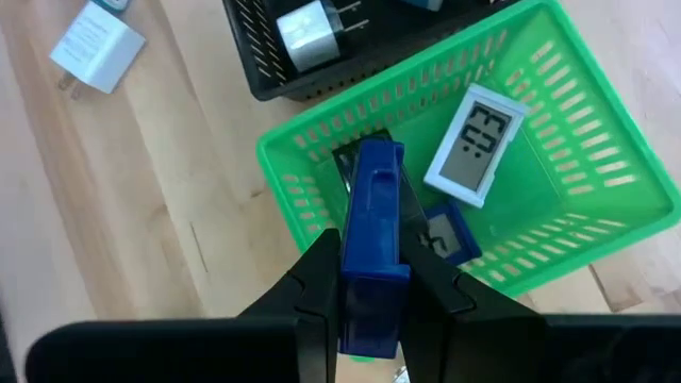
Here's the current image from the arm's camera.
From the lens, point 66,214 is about 9.4 inches away.
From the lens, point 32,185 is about 9.6 inches away.
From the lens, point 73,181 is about 9.5 inches away.
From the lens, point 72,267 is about 9.2 inches away.
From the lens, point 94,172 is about 9.4 inches away.
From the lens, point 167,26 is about 9.5 inches away.
